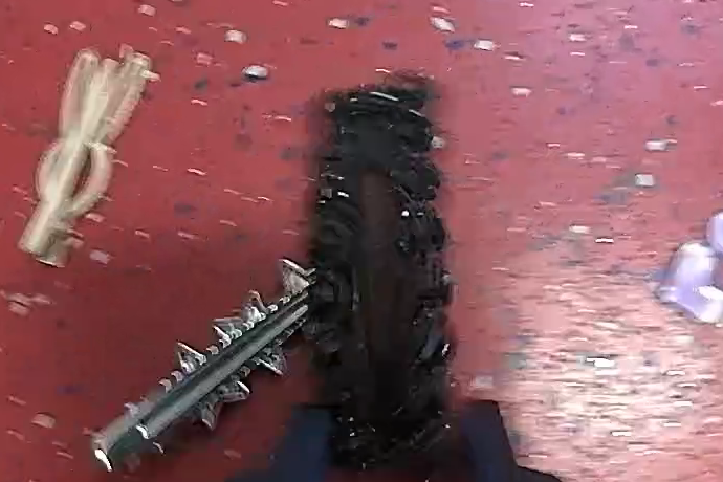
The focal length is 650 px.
Query: Which way would a fan aimed from the long black beaded hair clip located at (384, 261) at the beige knot clip located at (85, 156) push the air, left or right as seen by the camera?
Options: right | left
Result: left
Query: Turn this picture upside down. Is the silver spiked clip located at (211, 376) then on the left or right of the long black beaded hair clip located at (384, 261)?
Options: right | left
Result: right
Query: Would a block dropped immediately to the image-left of the silver spiked clip located at (211, 376) crowd the space between the silver spiked clip located at (211, 376) and the beige knot clip located at (85, 156)?
Options: no | yes
Result: yes
